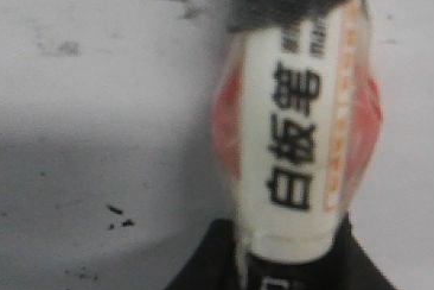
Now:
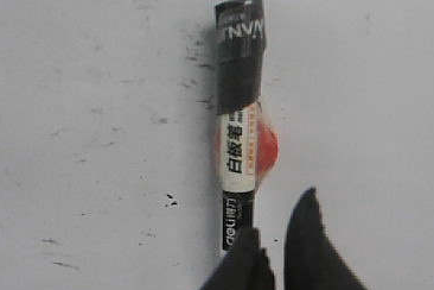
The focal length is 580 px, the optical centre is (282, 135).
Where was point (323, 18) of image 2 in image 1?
out of view
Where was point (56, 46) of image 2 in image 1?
out of view
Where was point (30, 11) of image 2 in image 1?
out of view
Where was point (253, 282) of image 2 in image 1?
on the gripper
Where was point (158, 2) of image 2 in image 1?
out of view
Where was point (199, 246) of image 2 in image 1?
out of view
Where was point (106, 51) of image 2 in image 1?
out of view
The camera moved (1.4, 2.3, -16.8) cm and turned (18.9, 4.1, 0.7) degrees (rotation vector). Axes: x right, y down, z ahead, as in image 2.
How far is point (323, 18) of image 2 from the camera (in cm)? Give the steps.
Same point in image 1: out of view, so can't triangulate
Estimated depth ≈ 26.3 cm
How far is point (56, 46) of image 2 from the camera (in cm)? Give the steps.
Same point in image 1: out of view, so can't triangulate
Estimated depth ≈ 25.8 cm
